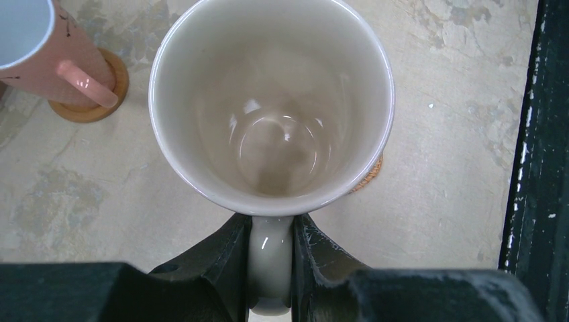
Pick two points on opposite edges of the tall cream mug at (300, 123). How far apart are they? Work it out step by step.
Physical size: about 8.4 cm
Edges: (191, 185), (390, 73)
Size in pixels = sqrt((390 - 191)^2 + (185 - 73)^2) = 228 px
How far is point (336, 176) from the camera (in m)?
0.116
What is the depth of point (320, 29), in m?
0.123
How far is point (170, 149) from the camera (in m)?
0.105
